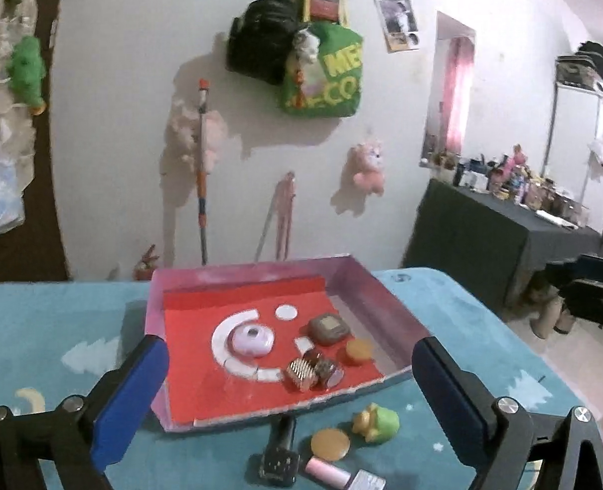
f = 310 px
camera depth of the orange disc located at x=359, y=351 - 369 mm
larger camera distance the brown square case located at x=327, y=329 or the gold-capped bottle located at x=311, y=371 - the brown square case
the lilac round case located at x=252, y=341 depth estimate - 358 mm
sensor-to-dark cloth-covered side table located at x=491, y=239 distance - 1130 mm
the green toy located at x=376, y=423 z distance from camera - 258 mm
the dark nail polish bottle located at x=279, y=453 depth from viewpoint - 230 mm
